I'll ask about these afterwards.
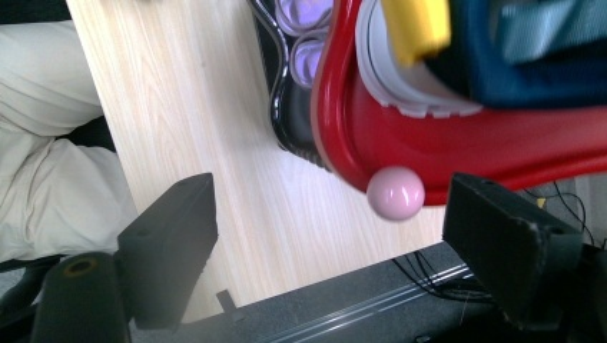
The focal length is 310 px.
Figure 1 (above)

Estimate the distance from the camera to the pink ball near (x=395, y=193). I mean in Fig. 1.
16.6 cm
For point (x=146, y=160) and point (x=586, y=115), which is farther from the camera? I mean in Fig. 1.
point (x=146, y=160)
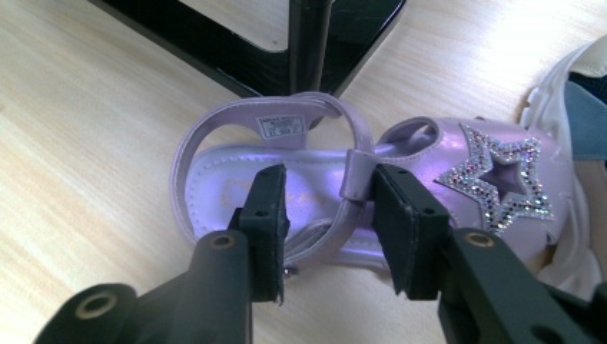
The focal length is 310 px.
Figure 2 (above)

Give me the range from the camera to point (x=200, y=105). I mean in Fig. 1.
46.2 cm
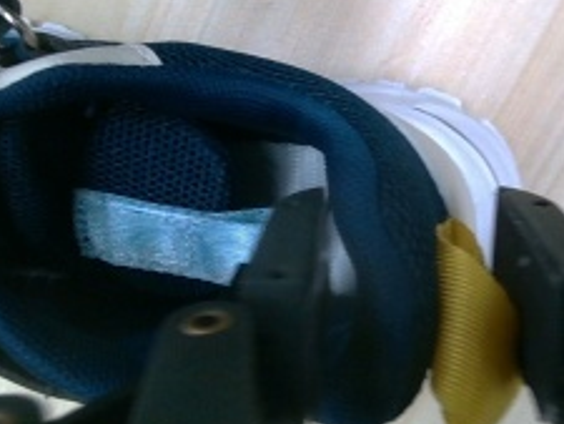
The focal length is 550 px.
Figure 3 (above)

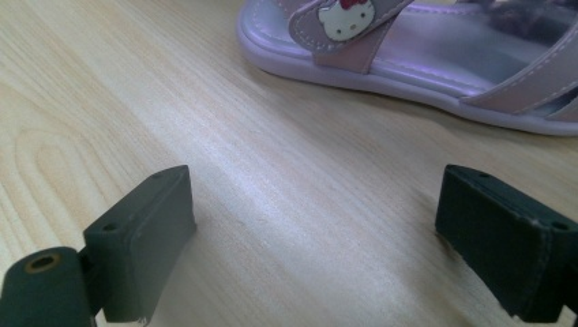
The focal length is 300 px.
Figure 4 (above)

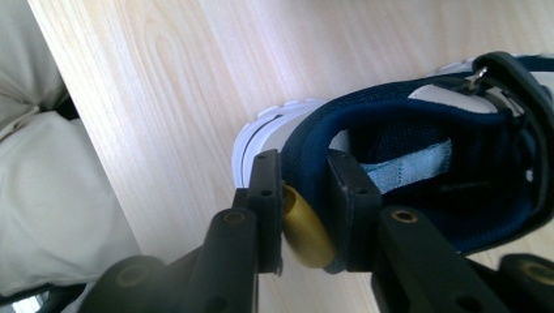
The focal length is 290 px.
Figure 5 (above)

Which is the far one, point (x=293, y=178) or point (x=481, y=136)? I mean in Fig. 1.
point (x=293, y=178)
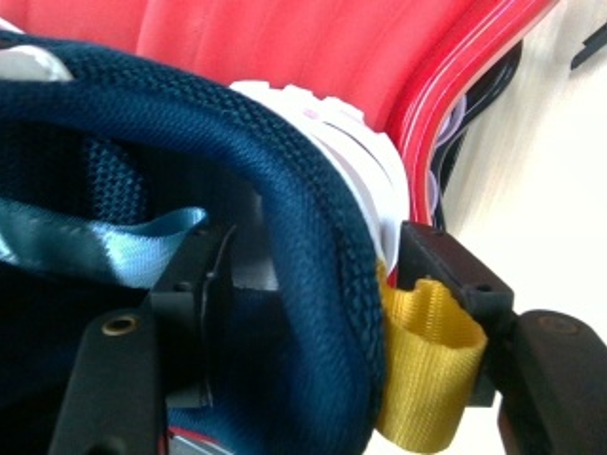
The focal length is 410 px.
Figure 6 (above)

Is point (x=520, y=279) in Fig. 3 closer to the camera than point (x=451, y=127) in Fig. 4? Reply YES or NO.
YES
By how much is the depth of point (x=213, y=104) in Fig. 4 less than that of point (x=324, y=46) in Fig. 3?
5.0 cm
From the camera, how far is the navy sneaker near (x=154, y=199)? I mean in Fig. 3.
13.2 cm
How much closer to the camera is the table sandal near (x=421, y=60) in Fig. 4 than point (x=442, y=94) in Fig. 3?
5.3 cm
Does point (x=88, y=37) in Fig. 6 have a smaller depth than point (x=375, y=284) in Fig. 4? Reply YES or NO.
NO
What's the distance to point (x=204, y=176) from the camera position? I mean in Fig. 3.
12.9 cm
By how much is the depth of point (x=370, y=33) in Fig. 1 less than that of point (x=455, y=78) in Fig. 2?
3.3 cm
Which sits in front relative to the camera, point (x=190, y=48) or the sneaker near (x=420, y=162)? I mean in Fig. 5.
the sneaker near (x=420, y=162)
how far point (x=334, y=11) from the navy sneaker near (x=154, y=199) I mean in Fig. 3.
8.8 cm
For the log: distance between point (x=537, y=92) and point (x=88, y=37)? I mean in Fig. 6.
41.4 cm
